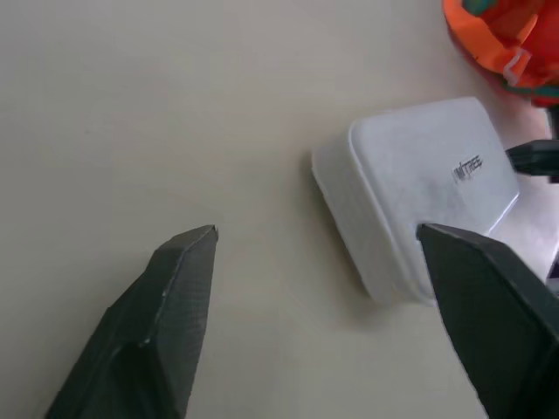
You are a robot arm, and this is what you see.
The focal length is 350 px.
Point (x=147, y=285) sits 6.5 centimetres from the camera.
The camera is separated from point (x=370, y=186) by 13.1 centimetres.
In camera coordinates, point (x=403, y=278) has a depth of 12.6 centimetres.
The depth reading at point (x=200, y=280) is 8.2 centimetres.
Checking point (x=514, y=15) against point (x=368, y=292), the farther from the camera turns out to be point (x=514, y=15).
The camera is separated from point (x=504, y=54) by 34.5 centimetres.
